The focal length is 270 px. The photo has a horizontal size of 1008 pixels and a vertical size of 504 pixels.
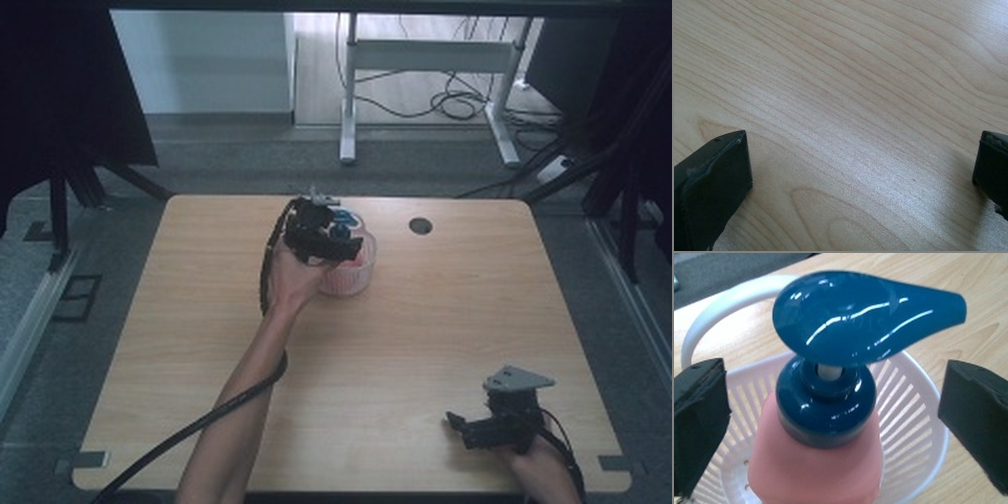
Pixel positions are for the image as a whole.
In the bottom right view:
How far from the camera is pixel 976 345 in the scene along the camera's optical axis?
302 millimetres

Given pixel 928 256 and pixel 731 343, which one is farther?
pixel 928 256

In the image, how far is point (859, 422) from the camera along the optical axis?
97 mm

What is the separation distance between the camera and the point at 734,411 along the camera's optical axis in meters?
0.164

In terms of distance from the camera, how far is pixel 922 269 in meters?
0.368

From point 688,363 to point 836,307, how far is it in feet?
0.244

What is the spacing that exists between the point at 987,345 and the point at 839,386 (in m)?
0.268

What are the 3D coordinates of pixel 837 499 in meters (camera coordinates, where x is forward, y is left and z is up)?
(0.117, 0.002, -0.052)

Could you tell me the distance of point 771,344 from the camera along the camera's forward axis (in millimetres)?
272

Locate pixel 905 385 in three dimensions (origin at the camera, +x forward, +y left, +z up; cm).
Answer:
(16.9, -3.9, -0.5)

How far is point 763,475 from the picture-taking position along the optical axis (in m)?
0.121

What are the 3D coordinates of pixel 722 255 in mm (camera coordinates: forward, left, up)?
(1331, 611, 633)

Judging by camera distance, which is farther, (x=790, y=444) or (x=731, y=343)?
(x=731, y=343)

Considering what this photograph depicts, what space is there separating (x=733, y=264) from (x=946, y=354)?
1.316 metres

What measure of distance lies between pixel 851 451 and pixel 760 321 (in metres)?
0.218

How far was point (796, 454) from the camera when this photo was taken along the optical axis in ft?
0.367

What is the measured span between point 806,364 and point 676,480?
0.166 ft

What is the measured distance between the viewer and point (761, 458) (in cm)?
12.2

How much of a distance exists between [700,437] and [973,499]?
8.28 inches

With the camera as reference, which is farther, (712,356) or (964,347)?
(964,347)

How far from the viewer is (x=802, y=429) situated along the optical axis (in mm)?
96

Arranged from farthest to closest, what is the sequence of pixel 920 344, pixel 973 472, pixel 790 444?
pixel 920 344 > pixel 973 472 > pixel 790 444

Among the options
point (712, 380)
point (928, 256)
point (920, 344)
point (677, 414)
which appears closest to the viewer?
point (677, 414)
